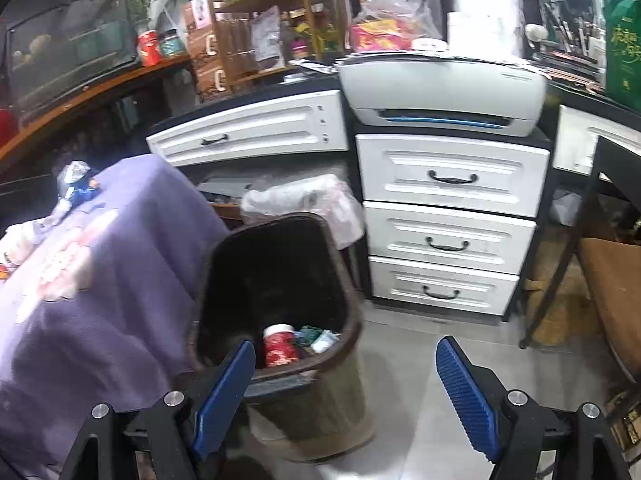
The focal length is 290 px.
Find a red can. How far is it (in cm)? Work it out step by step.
Location: (279, 337)
Edges: (265, 347), (294, 342)
Apparent span = √((294 - 265)² + (347 - 342)²) = 29 px
True span ≈ 5.8 cm
Distance = focal length × true span / apparent span = 290 × 5.8 / 29 = 58.0 cm
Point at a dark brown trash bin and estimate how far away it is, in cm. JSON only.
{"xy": [279, 270], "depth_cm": 53.5}
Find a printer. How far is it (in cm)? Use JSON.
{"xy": [412, 86], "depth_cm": 44.2}
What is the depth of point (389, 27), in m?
0.44
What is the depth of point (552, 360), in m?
0.69
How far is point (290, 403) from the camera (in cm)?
32.7
